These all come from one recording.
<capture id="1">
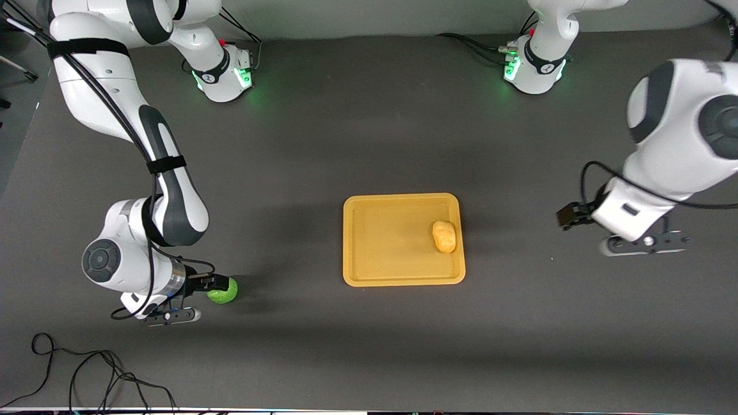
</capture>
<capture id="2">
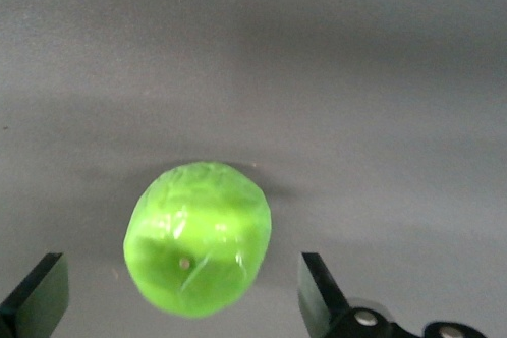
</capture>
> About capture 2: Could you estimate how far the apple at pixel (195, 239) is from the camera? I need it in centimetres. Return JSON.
{"result_cm": 16.6}
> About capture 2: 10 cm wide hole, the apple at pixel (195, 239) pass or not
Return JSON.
{"result": true}
